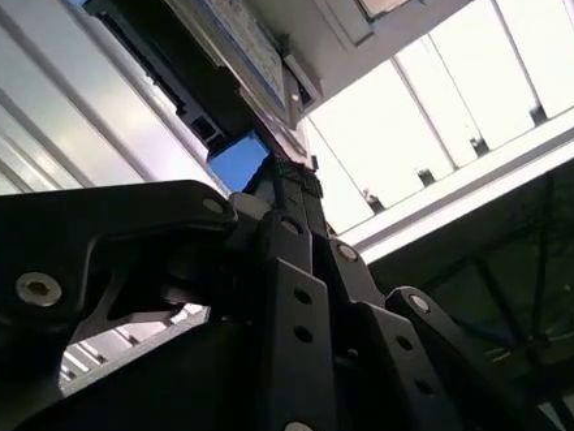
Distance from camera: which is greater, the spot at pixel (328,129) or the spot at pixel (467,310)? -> the spot at pixel (467,310)
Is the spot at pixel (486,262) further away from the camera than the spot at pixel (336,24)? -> yes
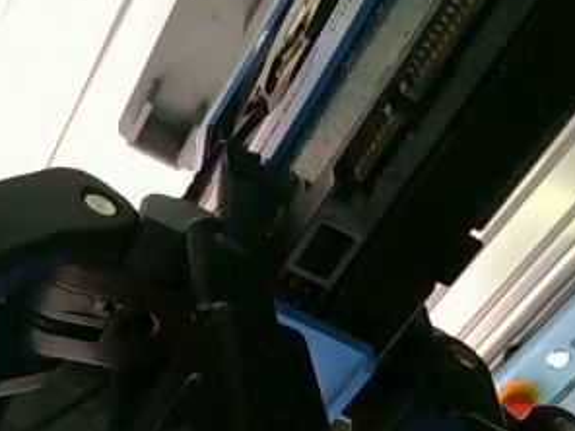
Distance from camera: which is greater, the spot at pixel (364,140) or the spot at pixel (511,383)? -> the spot at pixel (511,383)
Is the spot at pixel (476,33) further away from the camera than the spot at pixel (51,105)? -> no
